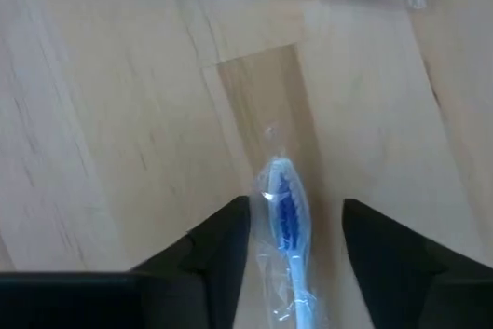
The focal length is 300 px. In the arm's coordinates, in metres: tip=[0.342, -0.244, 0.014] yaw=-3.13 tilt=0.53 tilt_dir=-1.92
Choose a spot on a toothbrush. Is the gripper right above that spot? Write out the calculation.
Toothbrush: at (288, 204)
Where the gripper would land: (296, 216)
Gap right in the image ≈ -0.004 m
Gap up in the image ≈ 0.004 m
Image right, in the arm's axes = (cos(yaw), sin(yaw)) = (cos(-3.13), sin(-3.13)) = (-1.000, -0.012)
Image up, in the arm's axes = (-sin(yaw), cos(yaw)) = (0.012, -1.000)
Move = gap right × image right + gap up × image up = -0.004 × (-1.000, -0.012) + 0.004 × (0.012, -1.000) = (0.004, -0.004) m
Target = tip + move = (0.342, -0.244) + (0.004, -0.004) = (0.346, -0.248) m
Distance to move = √(0.004² + (-0.004)²) = 0.006 m
Lined up (within 0.02 m)? 0.006 < 0.02, so yes
